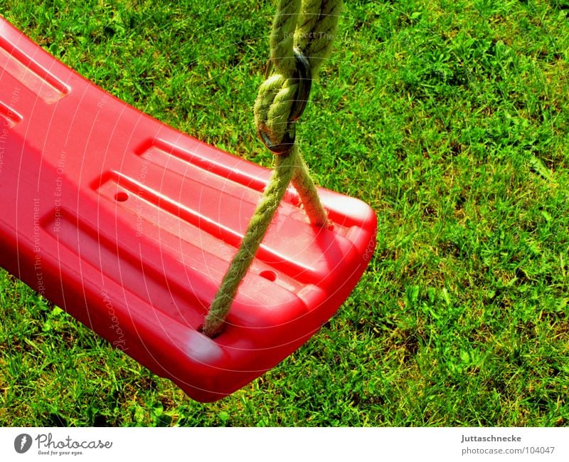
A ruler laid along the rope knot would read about 52 millimetres.
